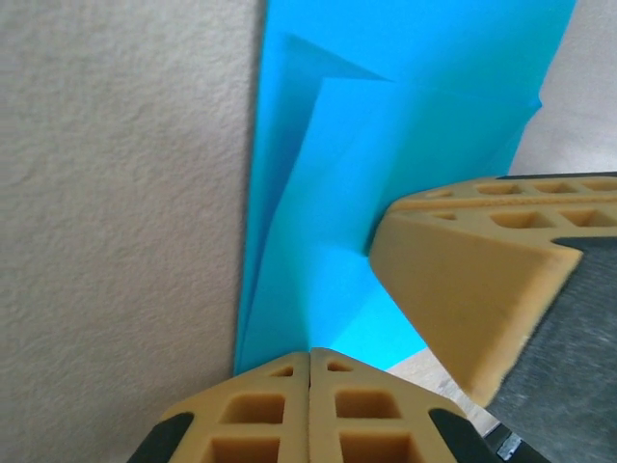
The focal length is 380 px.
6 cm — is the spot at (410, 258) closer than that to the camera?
no
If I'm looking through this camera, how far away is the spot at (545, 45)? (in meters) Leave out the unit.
0.102
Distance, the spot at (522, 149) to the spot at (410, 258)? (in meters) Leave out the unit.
0.072
